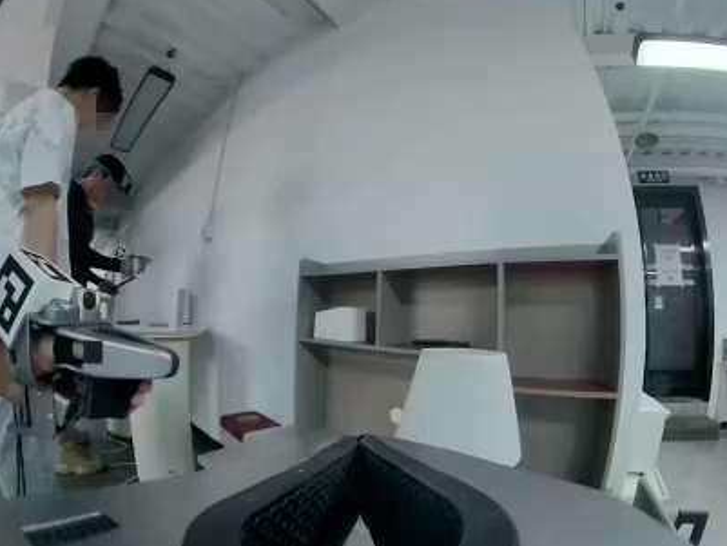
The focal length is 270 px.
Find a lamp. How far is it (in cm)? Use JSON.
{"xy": [459, 405], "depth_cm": 39.0}
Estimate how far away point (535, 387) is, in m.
0.55
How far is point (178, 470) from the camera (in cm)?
103.0
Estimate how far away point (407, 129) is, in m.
0.94
